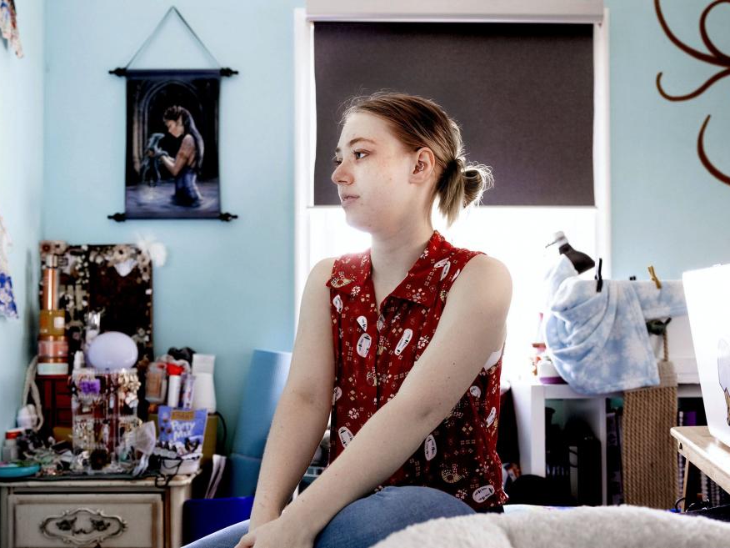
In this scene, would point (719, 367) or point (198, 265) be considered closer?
point (719, 367)

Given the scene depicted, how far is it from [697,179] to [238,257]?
6.14 feet

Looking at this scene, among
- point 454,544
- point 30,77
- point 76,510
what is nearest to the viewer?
point 454,544

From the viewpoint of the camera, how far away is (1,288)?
91.9 inches

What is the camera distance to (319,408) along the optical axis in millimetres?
1299

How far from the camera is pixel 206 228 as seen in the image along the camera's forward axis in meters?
2.77

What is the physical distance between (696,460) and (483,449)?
2.24ft

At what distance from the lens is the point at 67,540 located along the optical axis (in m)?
2.19

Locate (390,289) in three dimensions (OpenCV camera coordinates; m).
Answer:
(0.05, 0.03, 1.31)

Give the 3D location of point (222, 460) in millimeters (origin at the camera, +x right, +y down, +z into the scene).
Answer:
(-505, 657, 2462)

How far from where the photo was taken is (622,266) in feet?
9.03

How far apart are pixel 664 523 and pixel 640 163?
2.60 metres

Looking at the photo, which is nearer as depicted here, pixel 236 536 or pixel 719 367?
pixel 236 536

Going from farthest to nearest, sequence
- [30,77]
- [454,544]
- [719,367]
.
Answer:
[30,77] > [719,367] > [454,544]

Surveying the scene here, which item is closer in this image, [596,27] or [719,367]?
[719,367]

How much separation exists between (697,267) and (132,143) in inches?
90.7

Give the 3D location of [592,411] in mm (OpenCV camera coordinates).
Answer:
(811, 491, 2465)

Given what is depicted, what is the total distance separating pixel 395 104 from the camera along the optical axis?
52.1 inches

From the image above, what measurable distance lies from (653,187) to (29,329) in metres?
2.47

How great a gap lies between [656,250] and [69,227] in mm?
2336

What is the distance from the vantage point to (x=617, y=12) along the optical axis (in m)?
2.79

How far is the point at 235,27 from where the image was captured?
9.15 ft

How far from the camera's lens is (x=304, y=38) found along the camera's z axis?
9.10 feet
